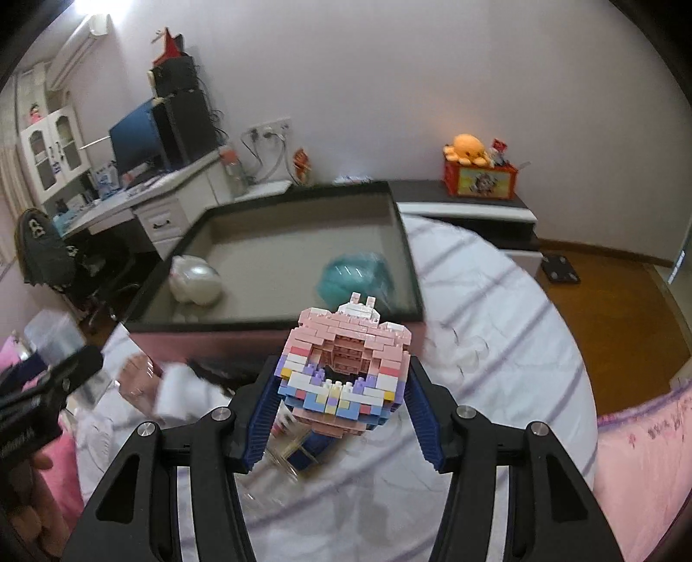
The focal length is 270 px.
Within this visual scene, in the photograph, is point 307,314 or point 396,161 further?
point 396,161

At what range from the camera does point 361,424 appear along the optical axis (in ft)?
0.287

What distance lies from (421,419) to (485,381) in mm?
125

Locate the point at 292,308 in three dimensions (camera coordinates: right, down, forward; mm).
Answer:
(-47, 12, 257)

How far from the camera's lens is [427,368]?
7.68 inches

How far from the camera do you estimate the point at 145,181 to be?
1.019 meters

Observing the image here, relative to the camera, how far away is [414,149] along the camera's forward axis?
1124mm

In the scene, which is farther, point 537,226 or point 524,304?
point 537,226

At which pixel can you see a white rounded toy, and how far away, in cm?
(195, 283), 24.7 cm

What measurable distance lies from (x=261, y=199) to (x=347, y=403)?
0.336 meters

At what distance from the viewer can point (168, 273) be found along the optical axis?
0.276 meters

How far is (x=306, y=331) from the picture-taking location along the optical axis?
4.24 inches

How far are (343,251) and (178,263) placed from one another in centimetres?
19.5

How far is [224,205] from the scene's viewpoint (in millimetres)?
356

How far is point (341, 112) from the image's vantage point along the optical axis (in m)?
1.043

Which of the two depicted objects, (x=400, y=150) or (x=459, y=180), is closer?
(x=459, y=180)

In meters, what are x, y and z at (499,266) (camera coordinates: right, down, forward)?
(0.177, -0.034, 0.260)

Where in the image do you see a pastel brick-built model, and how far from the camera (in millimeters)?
(346, 372), 112 millimeters

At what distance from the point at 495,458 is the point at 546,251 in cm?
177.5
